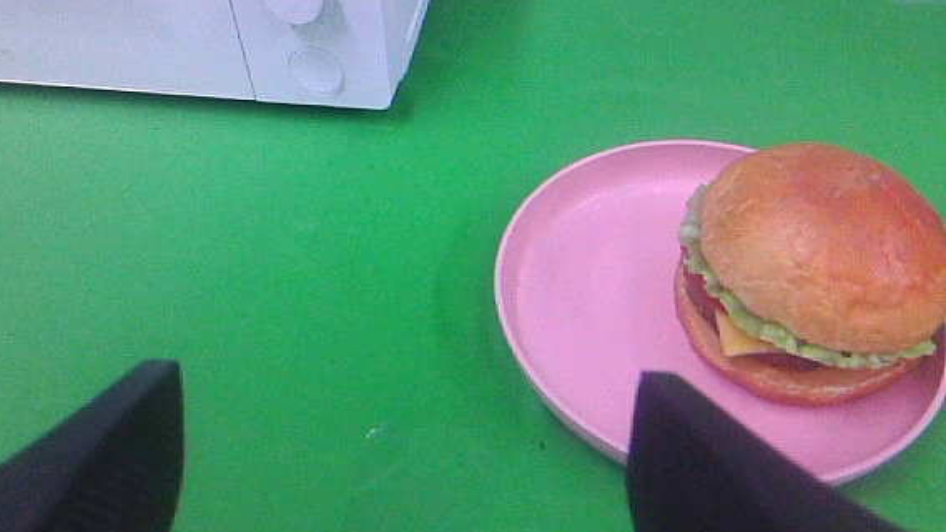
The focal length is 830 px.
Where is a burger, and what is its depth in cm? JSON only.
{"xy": [810, 278], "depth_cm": 32.2}
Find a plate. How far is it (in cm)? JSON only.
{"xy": [589, 253], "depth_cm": 45.2}
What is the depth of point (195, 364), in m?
0.427
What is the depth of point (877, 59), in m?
0.558
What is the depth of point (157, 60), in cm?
54.0
